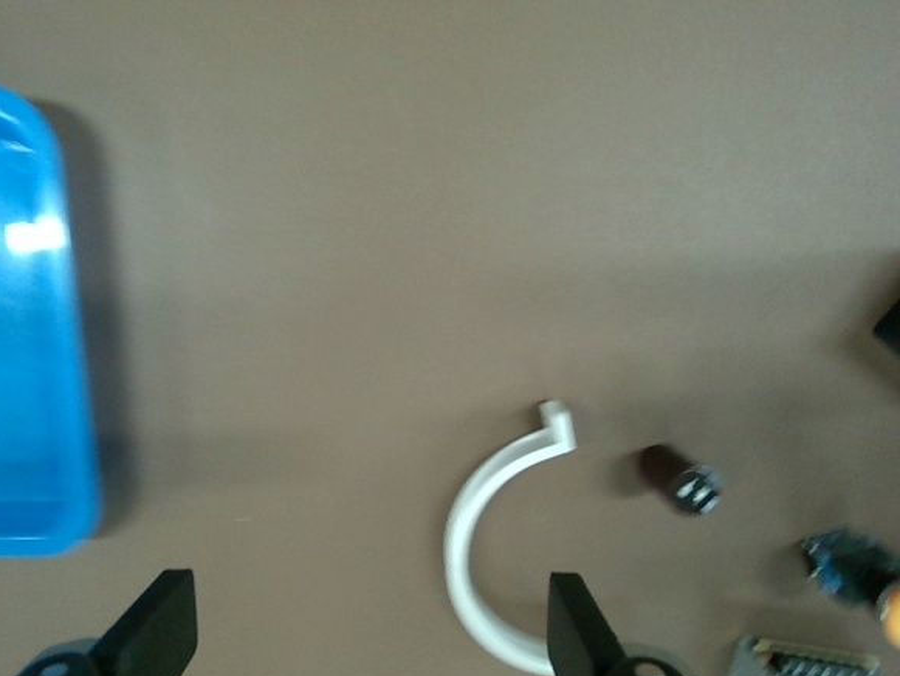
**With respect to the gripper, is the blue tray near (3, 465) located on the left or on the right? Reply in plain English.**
To bring the tool in line with the blue tray, nudge it left.

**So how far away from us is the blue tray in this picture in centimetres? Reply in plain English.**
The distance from the camera to the blue tray comes out to 36.9 cm.

